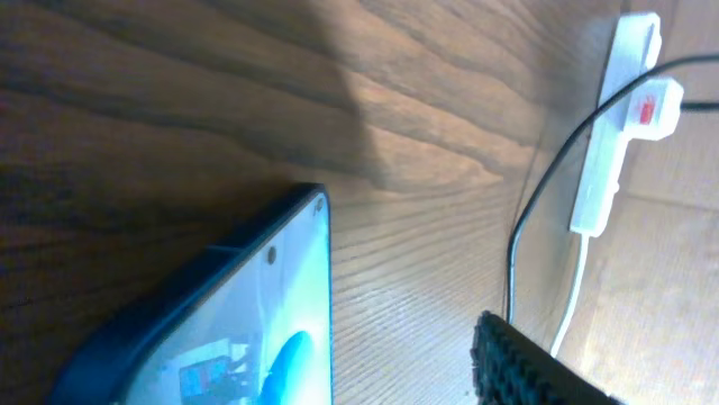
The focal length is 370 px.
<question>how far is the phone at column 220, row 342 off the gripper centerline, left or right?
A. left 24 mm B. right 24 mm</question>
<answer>A</answer>
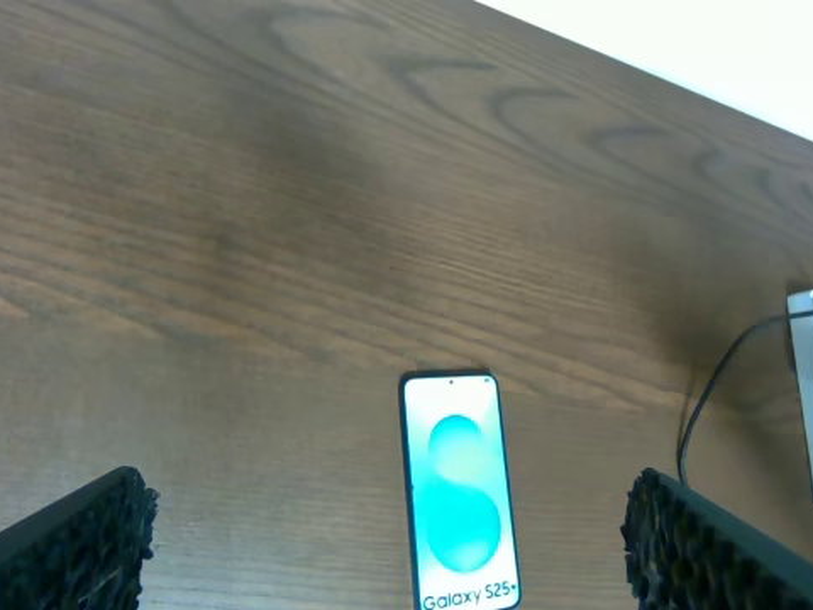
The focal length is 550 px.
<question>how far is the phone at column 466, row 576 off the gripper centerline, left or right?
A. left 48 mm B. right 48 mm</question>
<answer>B</answer>
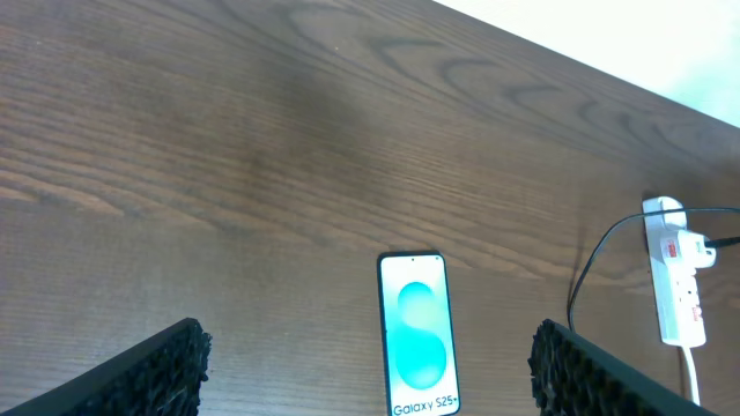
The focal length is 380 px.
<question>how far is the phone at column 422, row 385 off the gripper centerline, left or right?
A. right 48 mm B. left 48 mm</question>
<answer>A</answer>
